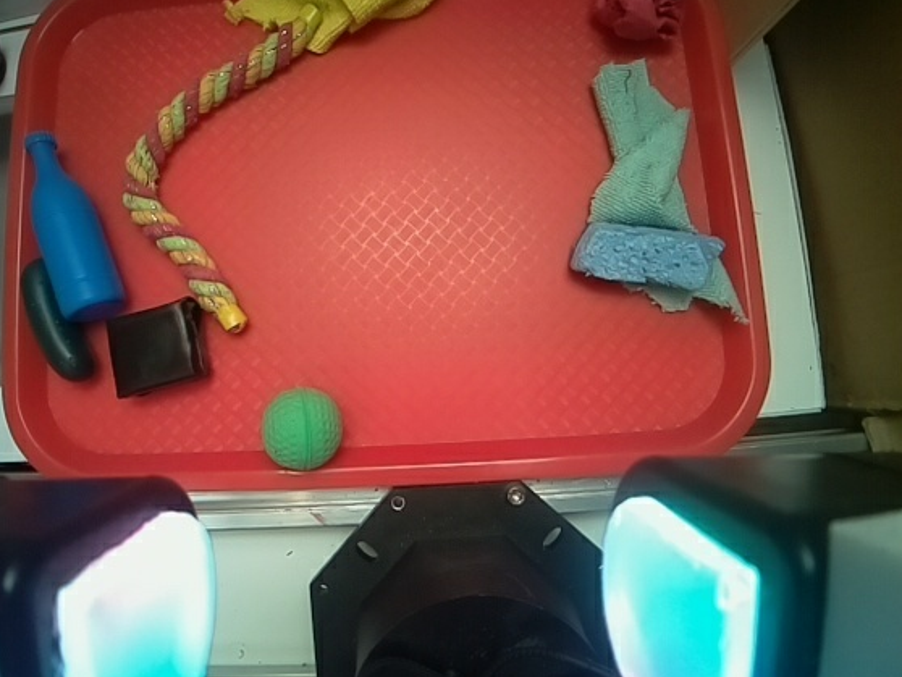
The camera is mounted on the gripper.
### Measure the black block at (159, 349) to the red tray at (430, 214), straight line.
Close to 0.17 metres.

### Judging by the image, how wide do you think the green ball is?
About 0.04 metres across.

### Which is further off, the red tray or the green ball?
The red tray is more distant.

